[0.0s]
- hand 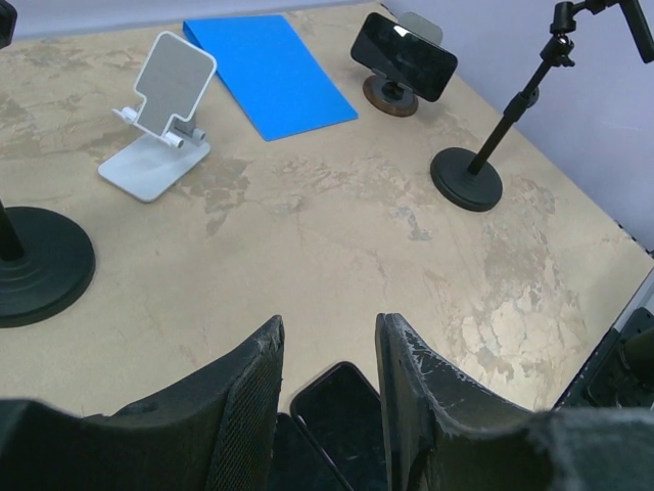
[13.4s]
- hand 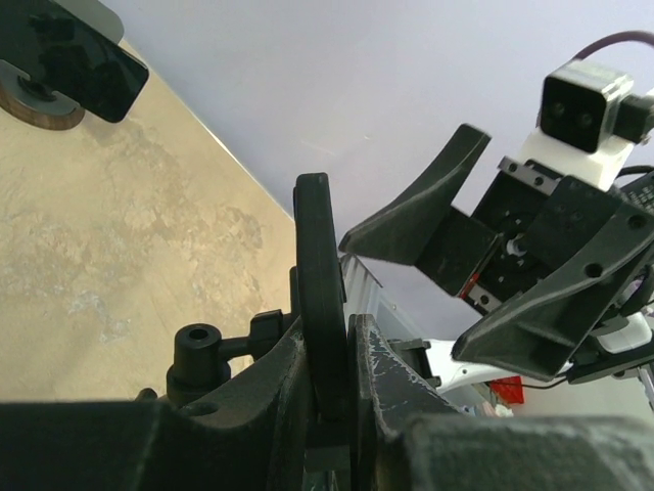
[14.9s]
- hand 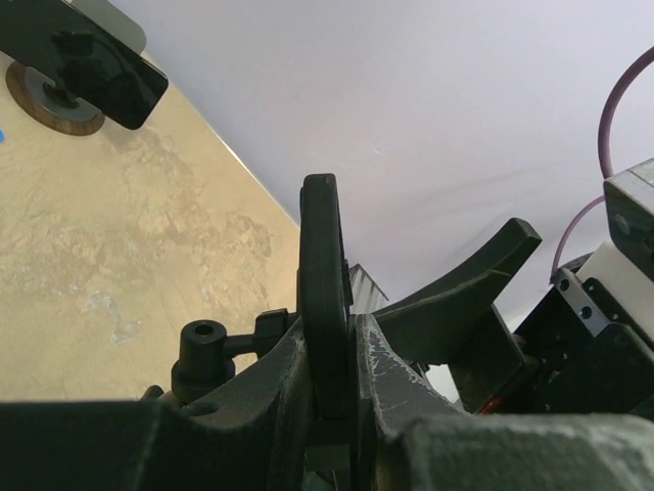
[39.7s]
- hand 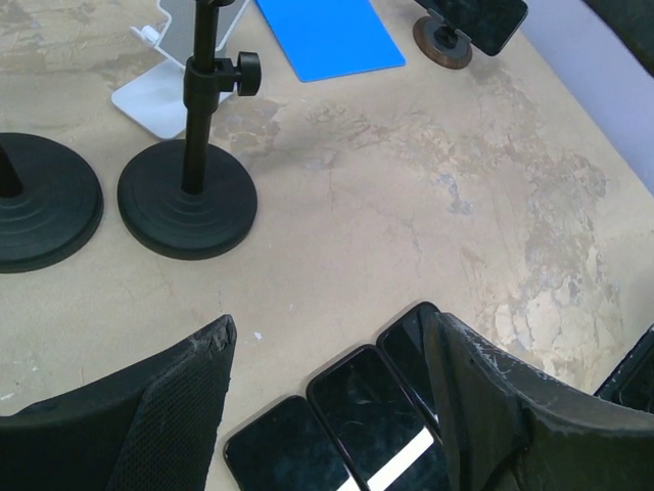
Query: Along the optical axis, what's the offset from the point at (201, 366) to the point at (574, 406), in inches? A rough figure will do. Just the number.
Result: -2
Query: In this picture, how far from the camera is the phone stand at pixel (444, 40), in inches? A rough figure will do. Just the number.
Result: 23
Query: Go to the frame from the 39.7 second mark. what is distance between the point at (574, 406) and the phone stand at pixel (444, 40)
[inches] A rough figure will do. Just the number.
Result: 24
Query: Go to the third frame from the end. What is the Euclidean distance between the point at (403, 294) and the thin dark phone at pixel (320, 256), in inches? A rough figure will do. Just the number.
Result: 30
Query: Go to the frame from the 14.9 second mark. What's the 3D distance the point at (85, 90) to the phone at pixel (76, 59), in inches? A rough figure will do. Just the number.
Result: 1
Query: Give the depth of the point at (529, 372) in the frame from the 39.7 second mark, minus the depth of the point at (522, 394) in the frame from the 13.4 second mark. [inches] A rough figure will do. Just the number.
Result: -113
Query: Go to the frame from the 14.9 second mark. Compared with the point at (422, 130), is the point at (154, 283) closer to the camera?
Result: Yes.
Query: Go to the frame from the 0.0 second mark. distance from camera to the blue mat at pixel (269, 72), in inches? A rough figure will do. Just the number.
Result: 25
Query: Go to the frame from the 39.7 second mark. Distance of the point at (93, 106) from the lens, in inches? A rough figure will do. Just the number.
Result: 16
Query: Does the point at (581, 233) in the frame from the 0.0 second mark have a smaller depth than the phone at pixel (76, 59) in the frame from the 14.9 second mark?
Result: No.
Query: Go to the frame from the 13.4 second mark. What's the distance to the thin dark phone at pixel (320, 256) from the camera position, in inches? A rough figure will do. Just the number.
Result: 5
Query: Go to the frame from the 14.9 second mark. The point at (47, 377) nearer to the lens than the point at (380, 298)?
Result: Yes.
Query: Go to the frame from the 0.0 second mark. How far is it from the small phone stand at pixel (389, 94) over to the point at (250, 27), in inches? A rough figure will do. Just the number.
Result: 9
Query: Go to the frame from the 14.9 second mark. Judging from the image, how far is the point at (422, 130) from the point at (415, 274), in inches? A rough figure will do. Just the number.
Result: 11
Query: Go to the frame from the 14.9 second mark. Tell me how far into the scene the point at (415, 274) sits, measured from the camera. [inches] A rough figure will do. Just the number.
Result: 32
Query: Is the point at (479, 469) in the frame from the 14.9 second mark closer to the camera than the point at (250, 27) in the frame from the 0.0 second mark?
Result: Yes.
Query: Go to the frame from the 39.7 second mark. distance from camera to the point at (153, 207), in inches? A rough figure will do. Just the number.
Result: 14
